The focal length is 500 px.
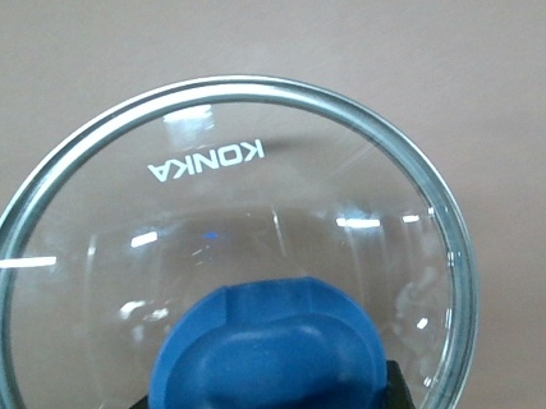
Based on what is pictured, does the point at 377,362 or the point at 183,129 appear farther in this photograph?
the point at 183,129

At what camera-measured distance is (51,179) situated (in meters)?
0.164

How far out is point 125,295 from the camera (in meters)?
0.258

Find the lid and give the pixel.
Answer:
[225,139]

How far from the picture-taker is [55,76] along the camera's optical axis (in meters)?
0.281

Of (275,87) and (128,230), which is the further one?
(128,230)

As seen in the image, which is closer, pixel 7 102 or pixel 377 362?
pixel 377 362

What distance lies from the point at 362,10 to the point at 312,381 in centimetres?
21.6

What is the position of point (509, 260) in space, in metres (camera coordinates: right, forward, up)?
(0.141, 0.284, -0.033)

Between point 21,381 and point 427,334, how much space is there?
0.204m

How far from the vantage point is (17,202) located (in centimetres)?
16.2

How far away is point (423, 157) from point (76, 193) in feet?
0.542

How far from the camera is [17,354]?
10.20 inches

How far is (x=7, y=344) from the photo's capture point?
0.547 ft

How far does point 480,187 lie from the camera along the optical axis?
280 millimetres

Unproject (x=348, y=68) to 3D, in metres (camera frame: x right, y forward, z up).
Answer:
(0.043, 0.276, 0.077)

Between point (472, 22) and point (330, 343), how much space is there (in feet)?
0.733

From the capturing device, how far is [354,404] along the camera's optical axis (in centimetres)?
13.0
